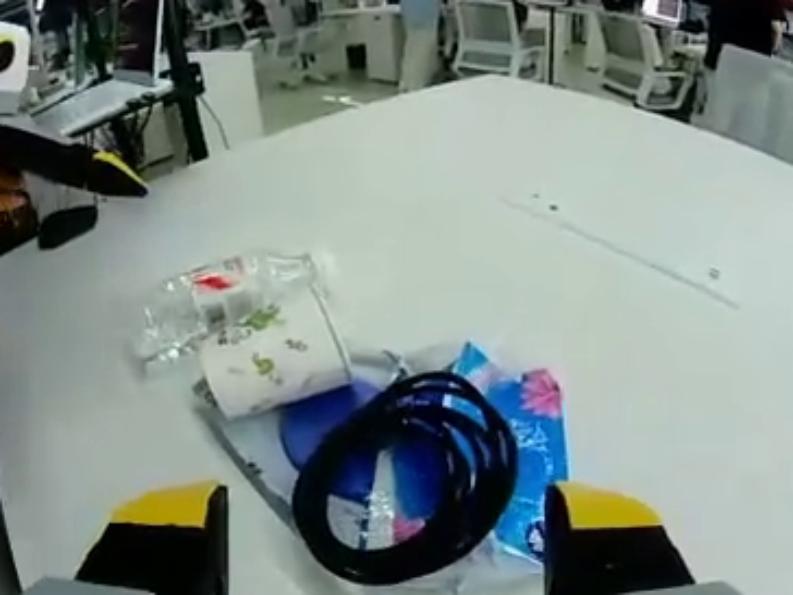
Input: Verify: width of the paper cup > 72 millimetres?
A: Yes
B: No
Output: B: No
